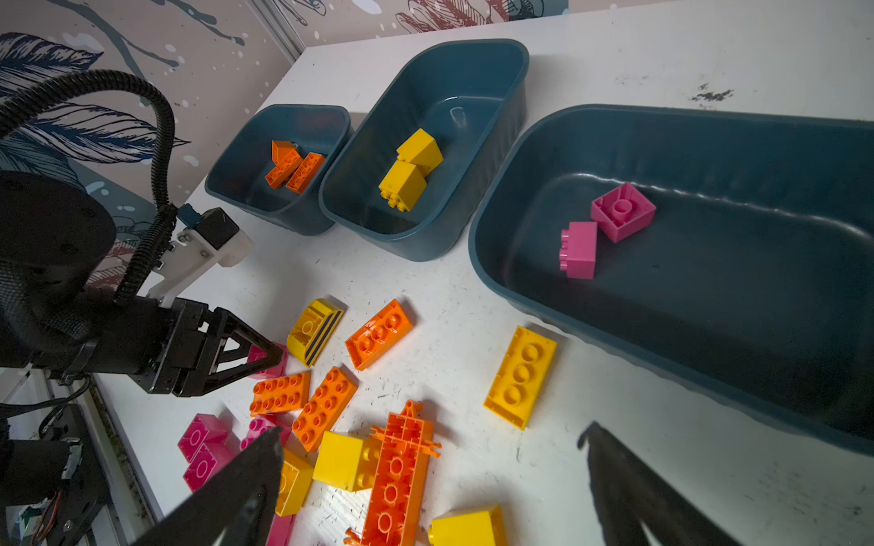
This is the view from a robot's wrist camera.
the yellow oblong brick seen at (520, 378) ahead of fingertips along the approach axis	11 cm
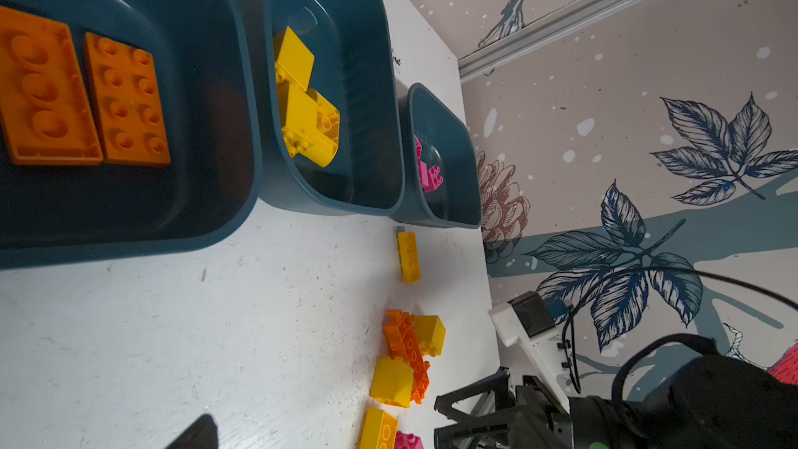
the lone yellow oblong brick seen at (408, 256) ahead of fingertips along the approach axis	31 cm
